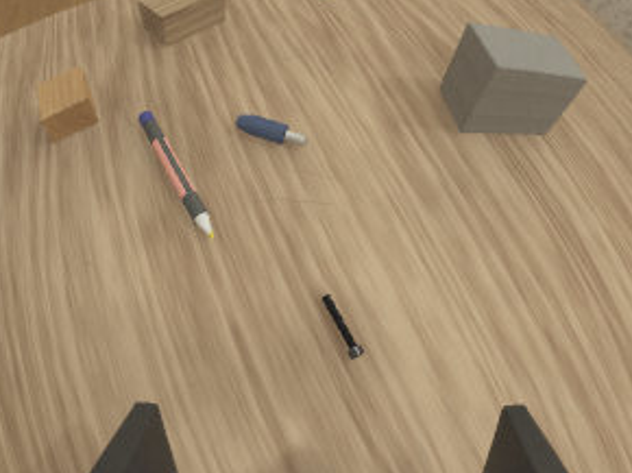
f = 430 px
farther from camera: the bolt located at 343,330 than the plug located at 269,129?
No.
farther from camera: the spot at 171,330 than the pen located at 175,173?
No.
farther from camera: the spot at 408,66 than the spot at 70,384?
Yes.
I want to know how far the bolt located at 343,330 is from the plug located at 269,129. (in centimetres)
Approximately 10.1 centimeters.
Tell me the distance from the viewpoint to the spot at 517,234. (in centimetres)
Approximately 20.0 centimeters.
